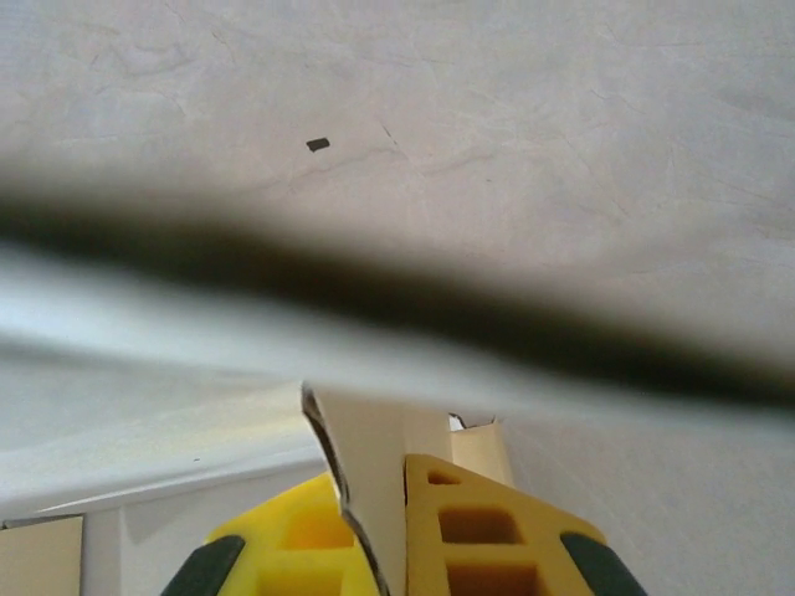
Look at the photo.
Describe the move, relative to the hand, that would put the fingertips at the cardboard at (360, 453).
1 cm to the left, 2 cm up, 1 cm back

